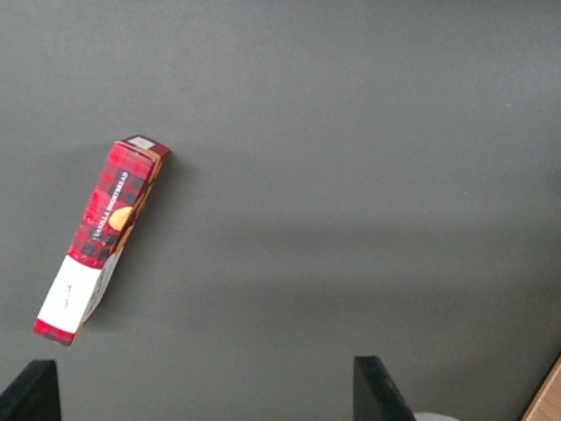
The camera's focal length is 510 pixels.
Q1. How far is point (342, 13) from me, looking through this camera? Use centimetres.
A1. 53 centimetres

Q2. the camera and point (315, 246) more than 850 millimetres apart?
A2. no

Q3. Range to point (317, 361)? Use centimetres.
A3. 61 centimetres

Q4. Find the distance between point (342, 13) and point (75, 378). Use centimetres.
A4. 52 centimetres

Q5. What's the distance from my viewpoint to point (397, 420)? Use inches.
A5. 4 inches

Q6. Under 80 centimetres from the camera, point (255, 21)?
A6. yes

